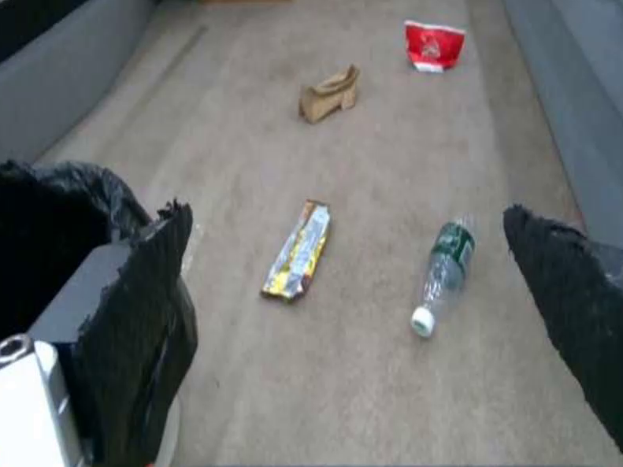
the point at [574, 89] z-depth: 713 mm
distance from the point at [268, 346] to the point at [52, 152]: 782 mm
the point at [111, 139] / the point at [574, 89] distance: 1071 mm
true distance the point at [442, 94] to the point at [253, 20]: 795 mm
lens-to-point at [253, 20] distance: 1439 mm
the point at [111, 139] distance to camera: 1011 mm
the point at [52, 152] depth from viewpoint: 996 mm
